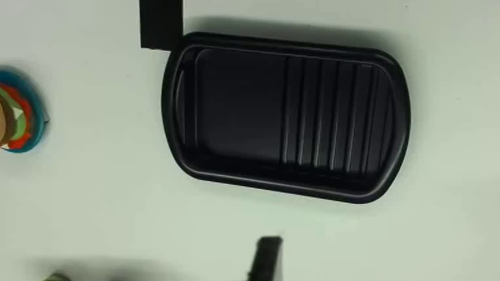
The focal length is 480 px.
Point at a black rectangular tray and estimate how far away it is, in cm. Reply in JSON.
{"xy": [286, 111], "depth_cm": 49.6}
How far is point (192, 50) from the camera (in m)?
0.487
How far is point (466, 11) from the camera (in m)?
0.435
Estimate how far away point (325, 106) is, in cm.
48.6
